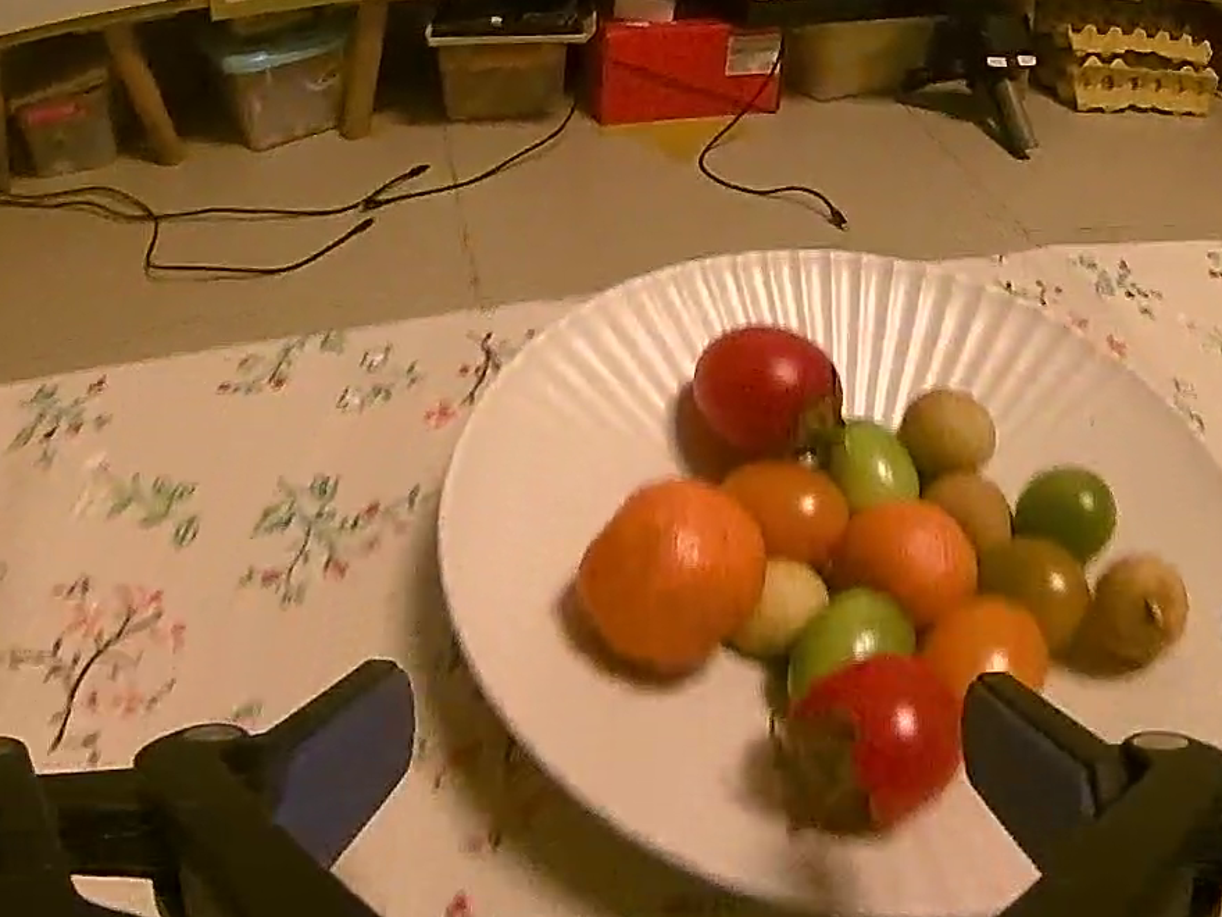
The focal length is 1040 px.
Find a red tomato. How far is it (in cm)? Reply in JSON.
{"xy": [765, 389], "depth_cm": 26.9}
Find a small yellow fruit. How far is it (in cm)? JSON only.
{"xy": [950, 432], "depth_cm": 28.1}
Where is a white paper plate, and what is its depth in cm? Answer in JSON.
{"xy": [514, 467], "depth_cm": 25.8}
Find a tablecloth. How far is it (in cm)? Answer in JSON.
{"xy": [25, 552], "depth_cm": 25.7}
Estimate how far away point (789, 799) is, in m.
0.208
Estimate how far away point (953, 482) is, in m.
0.271
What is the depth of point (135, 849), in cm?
8.6
